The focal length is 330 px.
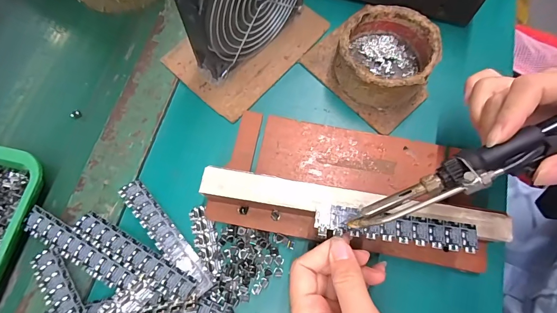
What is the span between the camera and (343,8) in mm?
335

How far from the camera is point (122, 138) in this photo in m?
0.289

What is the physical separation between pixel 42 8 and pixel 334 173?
1.131 feet

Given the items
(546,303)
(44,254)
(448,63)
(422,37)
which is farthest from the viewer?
(448,63)

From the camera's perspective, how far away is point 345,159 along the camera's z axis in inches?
10.90

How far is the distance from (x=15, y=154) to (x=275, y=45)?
242 millimetres

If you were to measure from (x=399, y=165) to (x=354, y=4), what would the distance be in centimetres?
17.6

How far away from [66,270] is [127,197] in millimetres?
67

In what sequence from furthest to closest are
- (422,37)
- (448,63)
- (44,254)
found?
(448,63) → (422,37) → (44,254)

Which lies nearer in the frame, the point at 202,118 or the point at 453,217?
the point at 453,217

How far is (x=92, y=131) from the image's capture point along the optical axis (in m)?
0.301

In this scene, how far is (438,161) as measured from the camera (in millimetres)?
275

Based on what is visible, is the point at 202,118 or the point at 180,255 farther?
the point at 202,118

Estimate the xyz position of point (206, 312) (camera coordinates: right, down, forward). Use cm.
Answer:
(-5.2, 11.4, 23.8)

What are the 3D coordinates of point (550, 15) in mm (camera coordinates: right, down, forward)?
(1309, -679, 1564)

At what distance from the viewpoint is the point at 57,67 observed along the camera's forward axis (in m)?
0.317

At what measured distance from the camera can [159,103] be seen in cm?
30.0

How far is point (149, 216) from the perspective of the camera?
260mm

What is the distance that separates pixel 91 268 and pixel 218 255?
0.093 m

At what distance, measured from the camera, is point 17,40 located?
335mm

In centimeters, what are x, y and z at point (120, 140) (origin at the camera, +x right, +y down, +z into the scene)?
(-14.0, -1.4, 28.8)

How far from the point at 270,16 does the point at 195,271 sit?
22.1 centimetres

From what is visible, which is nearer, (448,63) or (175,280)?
(175,280)
